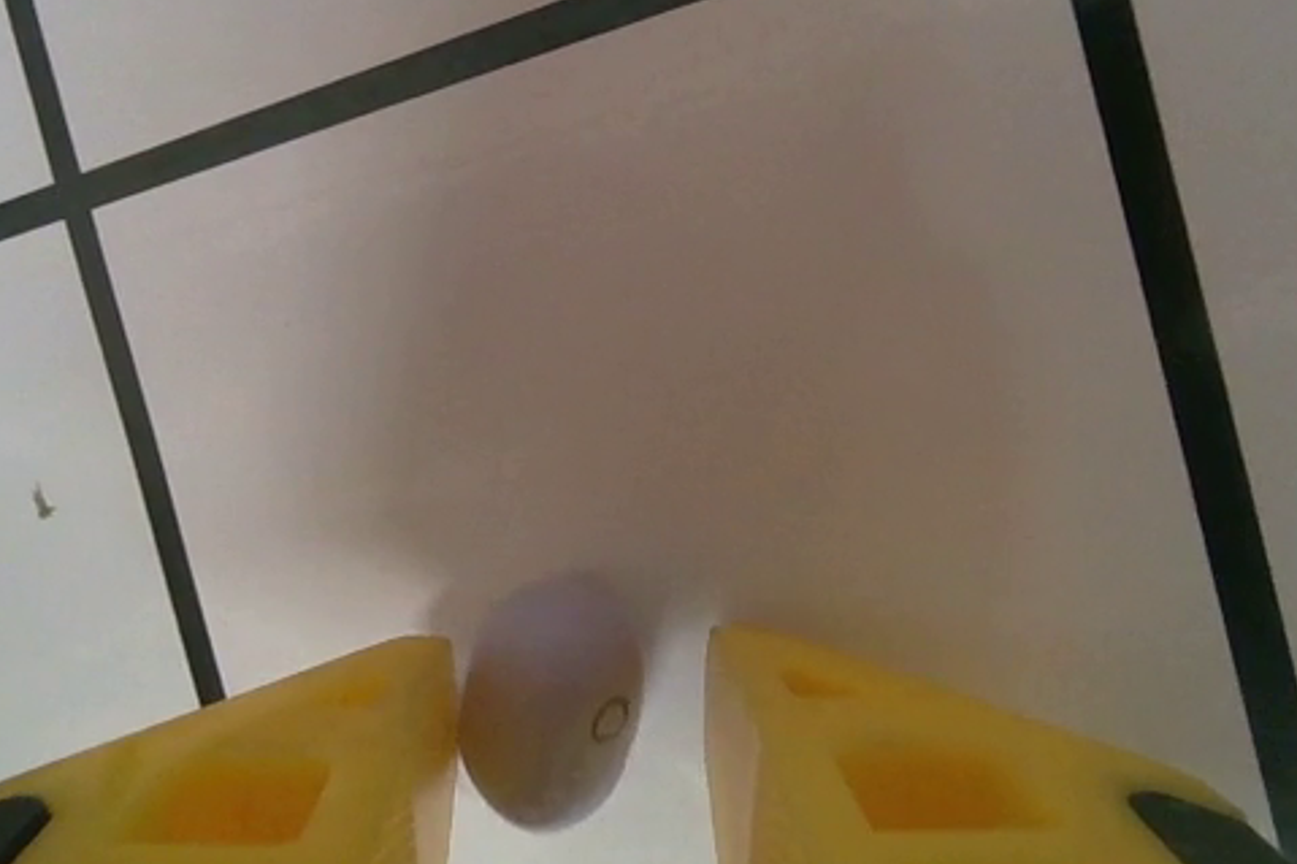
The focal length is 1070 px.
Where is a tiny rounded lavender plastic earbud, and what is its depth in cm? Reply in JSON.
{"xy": [553, 702], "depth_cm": 9.3}
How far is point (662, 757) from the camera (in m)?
0.099
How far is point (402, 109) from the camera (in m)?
0.101
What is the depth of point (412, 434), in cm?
10.4
